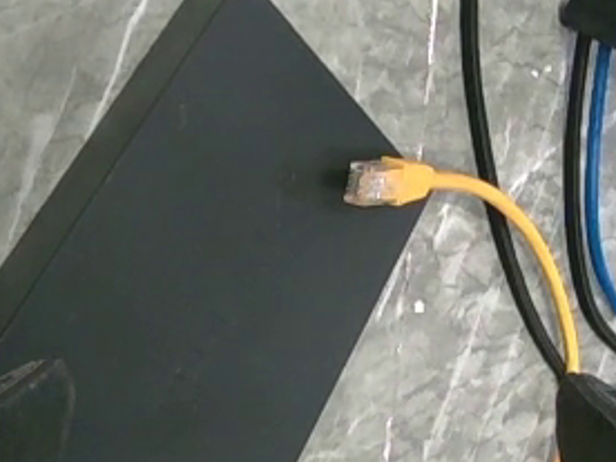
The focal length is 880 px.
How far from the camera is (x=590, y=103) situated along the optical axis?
1.329 feet

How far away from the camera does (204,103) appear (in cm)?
23.4

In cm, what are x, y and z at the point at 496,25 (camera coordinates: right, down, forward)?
(7.7, -8.3, 35.9)

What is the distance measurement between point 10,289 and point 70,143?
46 mm

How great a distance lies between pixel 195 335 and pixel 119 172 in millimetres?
48

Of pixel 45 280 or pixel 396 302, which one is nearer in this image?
pixel 45 280

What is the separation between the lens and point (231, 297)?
240 mm

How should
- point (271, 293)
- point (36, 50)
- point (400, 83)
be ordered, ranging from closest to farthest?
point (36, 50) < point (271, 293) < point (400, 83)

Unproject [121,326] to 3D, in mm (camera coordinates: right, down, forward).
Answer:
(-46, 24, 218)

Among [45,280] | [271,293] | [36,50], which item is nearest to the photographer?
[45,280]

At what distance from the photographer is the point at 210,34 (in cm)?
23.5

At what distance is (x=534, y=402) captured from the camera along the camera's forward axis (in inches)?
15.12

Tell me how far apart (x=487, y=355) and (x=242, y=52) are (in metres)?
0.181

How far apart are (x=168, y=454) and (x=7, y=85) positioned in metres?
0.103

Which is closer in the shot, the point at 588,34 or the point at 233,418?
the point at 233,418

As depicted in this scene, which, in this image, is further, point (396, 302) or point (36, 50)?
point (396, 302)

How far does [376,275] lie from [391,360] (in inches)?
2.17

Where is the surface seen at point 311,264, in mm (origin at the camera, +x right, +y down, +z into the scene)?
(1, 10, 260)

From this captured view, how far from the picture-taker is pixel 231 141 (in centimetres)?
23.9

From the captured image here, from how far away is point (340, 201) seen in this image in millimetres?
268

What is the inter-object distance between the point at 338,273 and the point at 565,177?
0.559 feet

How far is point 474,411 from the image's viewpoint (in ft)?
1.166

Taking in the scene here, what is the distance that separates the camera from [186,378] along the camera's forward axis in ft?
0.759
